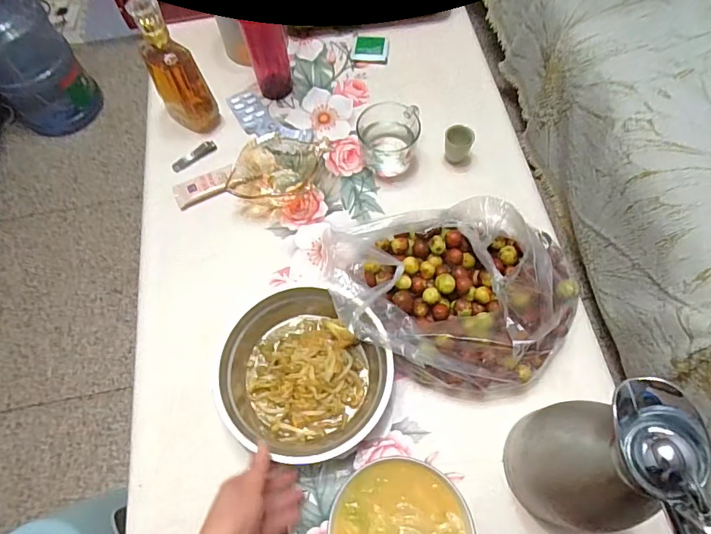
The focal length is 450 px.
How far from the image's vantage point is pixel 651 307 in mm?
884

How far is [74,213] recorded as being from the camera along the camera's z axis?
1.247m

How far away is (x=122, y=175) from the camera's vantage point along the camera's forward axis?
128.5cm

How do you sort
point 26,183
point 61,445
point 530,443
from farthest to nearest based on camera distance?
point 26,183 → point 61,445 → point 530,443

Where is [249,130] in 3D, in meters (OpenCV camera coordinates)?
(-0.176, -0.227, 0.749)

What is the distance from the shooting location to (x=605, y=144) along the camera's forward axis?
0.928 metres

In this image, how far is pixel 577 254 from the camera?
1.139 meters

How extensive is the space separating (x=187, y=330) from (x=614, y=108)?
89.6 centimetres

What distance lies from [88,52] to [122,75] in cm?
13.4

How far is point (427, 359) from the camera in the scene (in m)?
0.558

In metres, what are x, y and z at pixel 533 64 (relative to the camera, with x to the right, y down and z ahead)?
(0.440, -0.500, 1.112)

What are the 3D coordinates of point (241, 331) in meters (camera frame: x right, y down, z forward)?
(-0.147, 0.083, 0.580)

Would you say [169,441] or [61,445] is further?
[61,445]

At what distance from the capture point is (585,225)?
1.049m

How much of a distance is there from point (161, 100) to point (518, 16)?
0.888 metres

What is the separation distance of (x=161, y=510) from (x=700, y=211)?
96.3cm

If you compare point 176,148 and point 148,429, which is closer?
point 148,429

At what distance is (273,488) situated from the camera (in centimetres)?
50.7

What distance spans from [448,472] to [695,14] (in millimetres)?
994

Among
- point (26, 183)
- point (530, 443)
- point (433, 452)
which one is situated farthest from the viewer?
point (26, 183)

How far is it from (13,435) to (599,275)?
142.9cm

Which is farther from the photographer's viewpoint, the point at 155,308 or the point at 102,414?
the point at 102,414

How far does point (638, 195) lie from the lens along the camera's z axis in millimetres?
876
